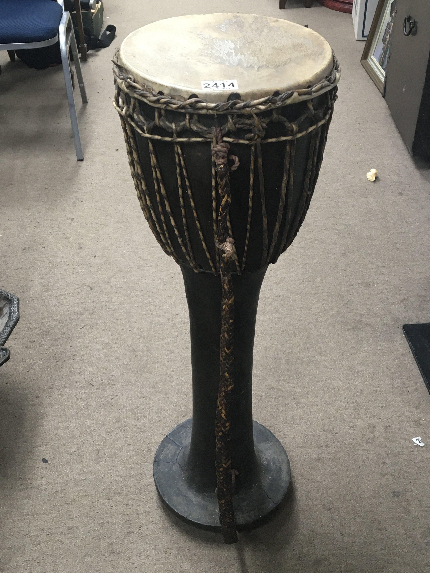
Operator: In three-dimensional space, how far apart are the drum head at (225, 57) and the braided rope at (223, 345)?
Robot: 44 cm
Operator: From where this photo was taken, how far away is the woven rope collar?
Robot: 117 cm
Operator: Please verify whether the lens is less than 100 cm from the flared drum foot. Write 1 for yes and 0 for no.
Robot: 0
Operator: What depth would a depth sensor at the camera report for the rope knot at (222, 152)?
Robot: 118 cm
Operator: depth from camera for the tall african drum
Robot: 127 cm
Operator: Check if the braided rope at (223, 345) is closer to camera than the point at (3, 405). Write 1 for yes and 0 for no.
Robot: 1
